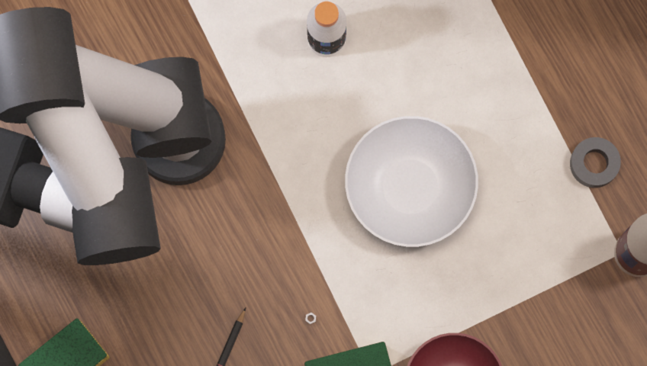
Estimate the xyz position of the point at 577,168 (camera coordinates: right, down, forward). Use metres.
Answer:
(0.326, -0.019, 2.395)

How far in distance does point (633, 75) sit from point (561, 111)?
4.23 inches

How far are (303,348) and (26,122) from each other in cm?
56.1

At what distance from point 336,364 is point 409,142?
0.993 feet

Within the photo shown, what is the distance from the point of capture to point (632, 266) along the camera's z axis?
7.648 feet

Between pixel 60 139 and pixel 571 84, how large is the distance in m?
0.769

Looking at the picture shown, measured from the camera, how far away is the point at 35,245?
2.399 meters

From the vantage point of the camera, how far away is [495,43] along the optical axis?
2.446 m

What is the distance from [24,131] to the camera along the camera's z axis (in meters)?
2.427

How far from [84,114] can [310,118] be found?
52.0 cm

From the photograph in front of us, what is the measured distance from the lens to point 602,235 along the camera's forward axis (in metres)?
2.398

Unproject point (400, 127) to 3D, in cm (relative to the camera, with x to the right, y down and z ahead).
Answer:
(9.8, -7.1, 239.6)

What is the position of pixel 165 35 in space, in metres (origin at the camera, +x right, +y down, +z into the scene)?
(-0.207, -0.194, 2.450)

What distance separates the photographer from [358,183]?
7.841 ft

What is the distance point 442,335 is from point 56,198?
0.565m

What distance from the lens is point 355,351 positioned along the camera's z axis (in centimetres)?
234.2

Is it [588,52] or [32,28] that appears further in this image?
[588,52]

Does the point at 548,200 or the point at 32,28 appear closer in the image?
the point at 32,28

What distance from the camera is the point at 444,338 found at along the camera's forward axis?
2348 mm

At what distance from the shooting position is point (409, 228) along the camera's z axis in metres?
2.390

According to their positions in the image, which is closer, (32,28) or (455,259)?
(32,28)
